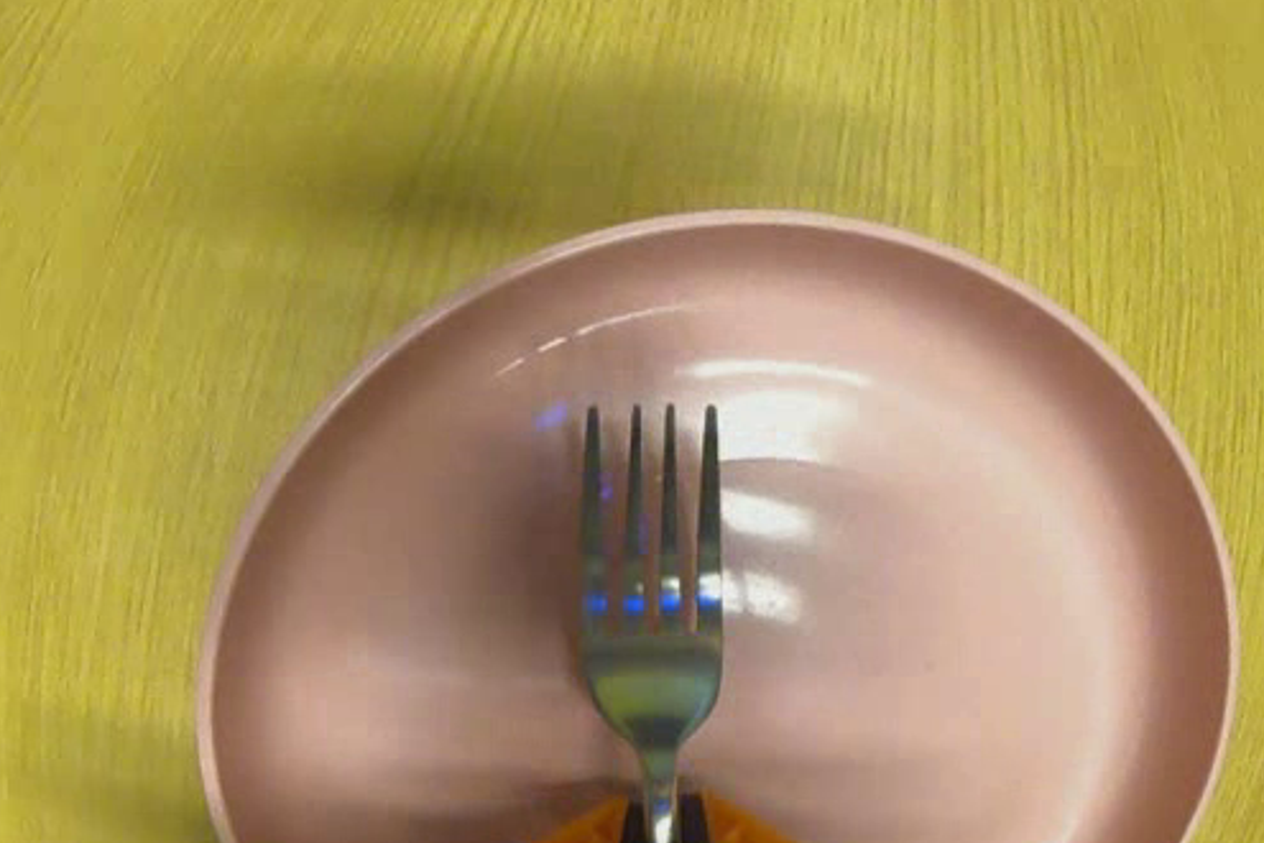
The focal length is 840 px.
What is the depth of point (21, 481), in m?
0.136
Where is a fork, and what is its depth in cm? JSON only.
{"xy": [647, 627], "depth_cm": 14.2}
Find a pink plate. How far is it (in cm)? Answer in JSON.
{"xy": [966, 729], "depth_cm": 16.2}
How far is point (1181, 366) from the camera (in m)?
0.188
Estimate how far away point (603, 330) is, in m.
0.145
